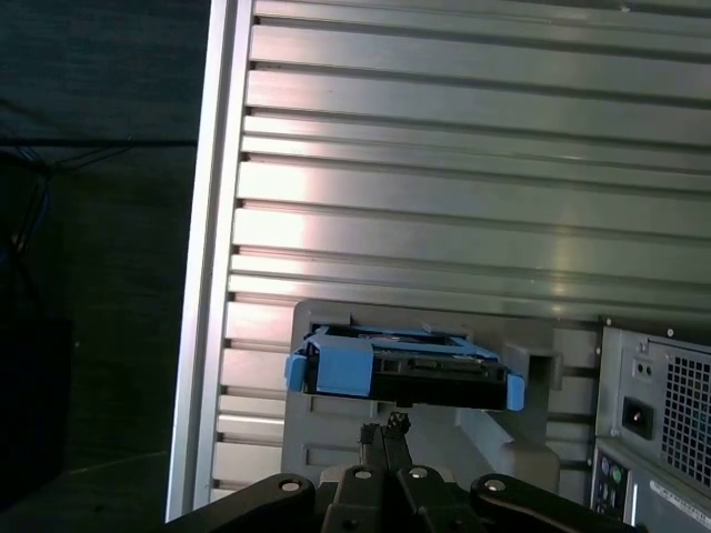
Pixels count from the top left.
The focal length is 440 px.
Question: What's the depth to the disk seen at (407, 373)?
[A] 22 cm
[B] 8 cm
[C] 13 cm
[D] 4 cm
Answer: A

Question: More than 210 cm between the camera and the spot at (87, 453)?
[A] No
[B] Yes
Answer: A

Question: Not the pixel distance, the real one: how far is the spot at (132, 272) from the disk seen at (407, 373)?
[A] 435 cm
[B] 226 cm
[C] 118 cm
[D] 61 cm
Answer: C

Question: Estimate the distance between the camera and the spot at (14, 204).
[A] 117 cm
[B] 57 cm
Answer: A

Question: Would the spot at (557, 86) be more than 80 cm from the camera in this shot?
[A] Yes
[B] No
Answer: B

Question: How far off is the spot at (122, 391) from whoever took this picture?
[A] 44 cm
[B] 119 cm
[C] 73 cm
Answer: B

Question: Which has the larger distance to the camera, the spot at (144, 72) or the spot at (178, 396)?
[A] the spot at (144, 72)
[B] the spot at (178, 396)
Answer: A

